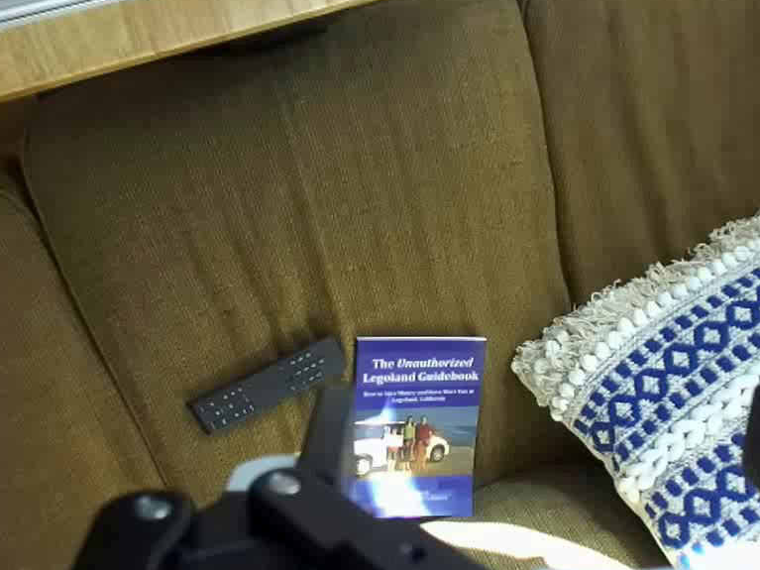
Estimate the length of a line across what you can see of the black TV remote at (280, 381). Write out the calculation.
Physical size: about 17.6 cm
Opposite edges: (198, 420), (342, 353)
Size in pixels = sqrt((342 - 198)^2 + (420 - 353)^2) = 159 px
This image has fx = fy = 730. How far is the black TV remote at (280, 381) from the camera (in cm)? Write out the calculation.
Distance from the camera = focal length * physical size / size in pixels = 730 * 17.6 / 159 = 80.8 cm
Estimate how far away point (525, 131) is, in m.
0.82
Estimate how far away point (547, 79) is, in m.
0.81
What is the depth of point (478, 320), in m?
0.86
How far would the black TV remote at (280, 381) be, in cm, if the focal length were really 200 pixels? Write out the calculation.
Distance from the camera = focal length * physical size / size in pixels = 200 * 17.6 / 159 = 22.1 cm
